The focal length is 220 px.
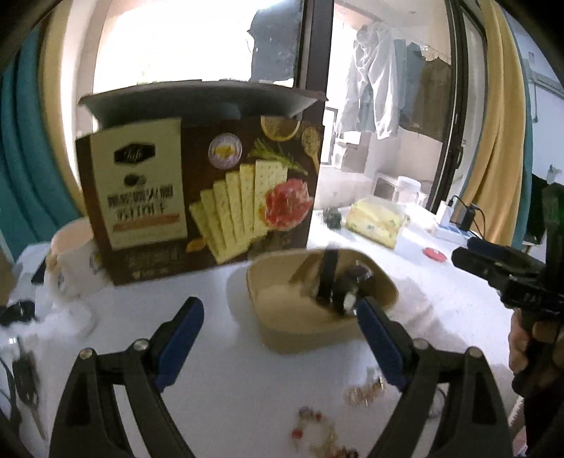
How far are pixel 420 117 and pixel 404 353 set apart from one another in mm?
1658

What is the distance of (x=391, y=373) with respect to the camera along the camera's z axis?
0.065m

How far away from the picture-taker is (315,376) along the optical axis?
18.5cm

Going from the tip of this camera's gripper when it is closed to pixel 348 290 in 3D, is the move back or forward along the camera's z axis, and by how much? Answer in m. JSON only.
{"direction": "forward", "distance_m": 0.089}

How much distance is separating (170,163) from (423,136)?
2060 mm

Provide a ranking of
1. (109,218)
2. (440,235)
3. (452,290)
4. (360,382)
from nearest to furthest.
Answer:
(360,382)
(109,218)
(452,290)
(440,235)

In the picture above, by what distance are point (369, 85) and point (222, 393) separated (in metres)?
1.701

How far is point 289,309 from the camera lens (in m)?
0.252

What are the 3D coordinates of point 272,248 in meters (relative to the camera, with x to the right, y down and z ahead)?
(-0.010, 0.012, 0.343)

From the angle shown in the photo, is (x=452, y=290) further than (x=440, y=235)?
No

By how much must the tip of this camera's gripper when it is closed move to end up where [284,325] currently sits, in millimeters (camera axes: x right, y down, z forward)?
(6, 61, 101)

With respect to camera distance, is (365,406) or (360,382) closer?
(365,406)

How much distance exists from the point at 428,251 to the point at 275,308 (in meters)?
0.357

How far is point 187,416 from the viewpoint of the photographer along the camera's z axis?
132 millimetres

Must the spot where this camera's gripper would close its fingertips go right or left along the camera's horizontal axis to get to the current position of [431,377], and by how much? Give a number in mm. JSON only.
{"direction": "right", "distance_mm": 51}

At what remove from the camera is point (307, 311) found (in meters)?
0.249

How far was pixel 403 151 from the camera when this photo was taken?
1751 mm

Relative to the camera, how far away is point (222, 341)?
212 mm

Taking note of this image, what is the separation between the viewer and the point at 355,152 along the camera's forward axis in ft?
5.536

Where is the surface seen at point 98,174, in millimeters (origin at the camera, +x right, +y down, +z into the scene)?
(-201, -74, 171)

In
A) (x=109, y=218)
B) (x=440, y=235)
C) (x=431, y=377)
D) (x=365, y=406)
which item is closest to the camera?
(x=431, y=377)

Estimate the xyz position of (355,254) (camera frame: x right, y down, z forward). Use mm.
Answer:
(106, 20, 286)

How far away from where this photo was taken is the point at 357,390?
0.169 meters

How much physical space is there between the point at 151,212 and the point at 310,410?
0.891ft

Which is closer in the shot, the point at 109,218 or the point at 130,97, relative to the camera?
the point at 130,97

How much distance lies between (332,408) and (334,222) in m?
0.357

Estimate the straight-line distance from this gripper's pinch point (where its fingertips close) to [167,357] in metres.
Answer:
0.077
